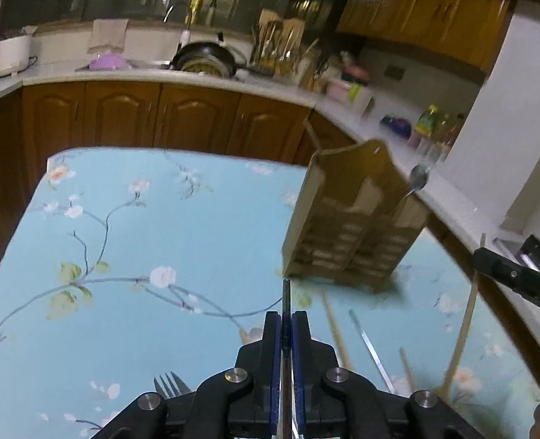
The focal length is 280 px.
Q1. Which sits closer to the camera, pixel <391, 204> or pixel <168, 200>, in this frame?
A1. Pixel <391, 204>

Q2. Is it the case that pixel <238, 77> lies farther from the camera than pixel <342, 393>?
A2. Yes

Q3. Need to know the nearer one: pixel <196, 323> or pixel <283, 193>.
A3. Pixel <196, 323>

